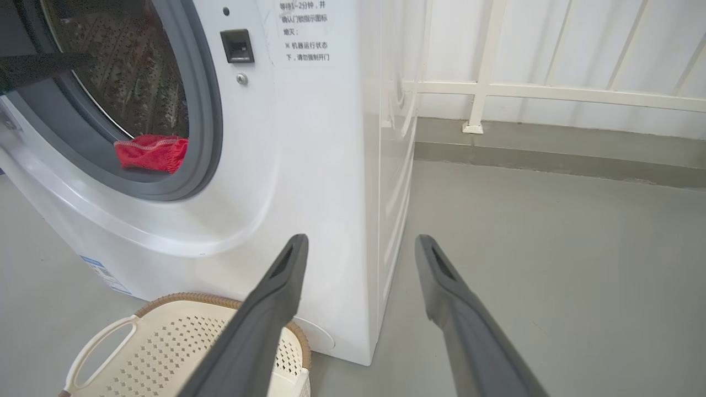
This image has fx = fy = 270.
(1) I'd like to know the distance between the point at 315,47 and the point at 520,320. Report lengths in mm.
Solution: 552
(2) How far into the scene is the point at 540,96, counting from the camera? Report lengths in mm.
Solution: 825
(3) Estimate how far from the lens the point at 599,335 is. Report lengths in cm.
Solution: 44.7
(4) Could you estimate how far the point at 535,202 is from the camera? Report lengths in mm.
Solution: 728
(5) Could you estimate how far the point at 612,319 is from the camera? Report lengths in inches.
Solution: 18.3
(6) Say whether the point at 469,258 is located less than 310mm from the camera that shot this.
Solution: No.
